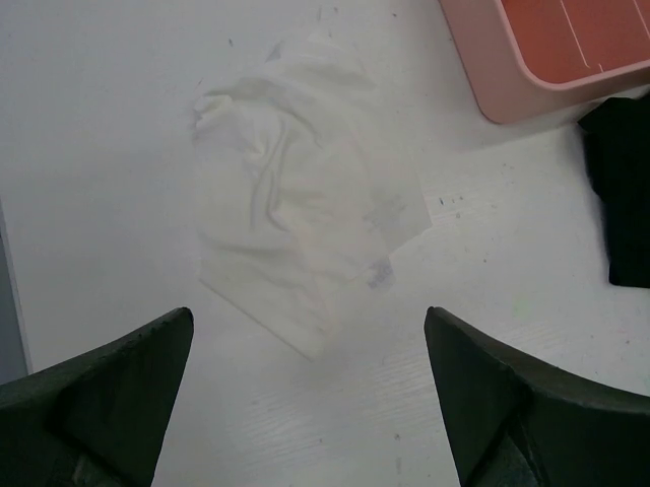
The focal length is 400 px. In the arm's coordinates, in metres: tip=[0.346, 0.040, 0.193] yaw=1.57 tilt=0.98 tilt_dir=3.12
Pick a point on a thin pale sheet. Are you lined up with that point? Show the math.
Thin pale sheet: pixel (310, 195)
Spot straight below the gripper: (310, 305)
Gap right in the image ≈ -0.001 m
Gap up in the image ≈ 0.093 m
Image right, in the arm's axes = (cos(yaw), sin(yaw)) = (cos(1.57), sin(1.57)) = (0.001, 1.000)
Image up, in the arm's axes = (-sin(yaw), cos(yaw)) = (-1.000, 0.001)
Move = gap right · image right + gap up · image up = -0.001 · (0.001, 1.000) + 0.093 · (-1.000, 0.001) = (-0.093, -0.001) m
Target = tip + move = (0.346, 0.040) + (-0.093, -0.001) = (0.253, 0.039) m
Length of the move = √((-0.093)² + (-0.001)²) = 0.093 m
Lined up (within 0.02 m)? 0.093 ≥ 0.02, so no
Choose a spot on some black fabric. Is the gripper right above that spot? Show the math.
Black fabric: pixel (616, 127)
Spot straight below the gripper: (310, 305)
Gap right in the image ≈ 0.269 m
Gap up in the image ≈ 0.157 m
Image right, in the arm's axes = (cos(yaw), sin(yaw)) = (cos(1.57), sin(1.57)) = (0.001, 1.000)
Image up, in the arm's axes = (-sin(yaw), cos(yaw)) = (-1.000, 0.001)
Move = gap right · image right + gap up · image up = 0.269 · (0.001, 1.000) + 0.157 · (-1.000, 0.001) = (-0.157, 0.269) m
Target = tip + move = (0.346, 0.040) + (-0.157, 0.269) = (0.189, 0.309) m
Length of the move = √((-0.157)² + 0.269²) = 0.311 m
Lined up (within 0.02 m)? 0.311 ≥ 0.02, so no
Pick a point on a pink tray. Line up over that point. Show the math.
Pink tray: pixel (538, 56)
Spot straight below the gripper: (310, 305)
Gap right in the image ≈ 0.203 m
Gap up in the image ≈ 0.224 m
Image right, in the arm's axes = (cos(yaw), sin(yaw)) = (cos(1.57), sin(1.57)) = (0.001, 1.000)
Image up, in the arm's axes = (-sin(yaw), cos(yaw)) = (-1.000, 0.001)
Move = gap right · image right + gap up · image up = 0.203 · (0.001, 1.000) + 0.224 · (-1.000, 0.001) = (-0.224, 0.203) m
Target = tip + move = (0.346, 0.040) + (-0.224, 0.203) = (0.122, 0.243) m
Length of the move = √((-0.224)² + 0.203²) = 0.302 m
Already lined up (within 0.02 m)? 0.302 ≥ 0.02, so no
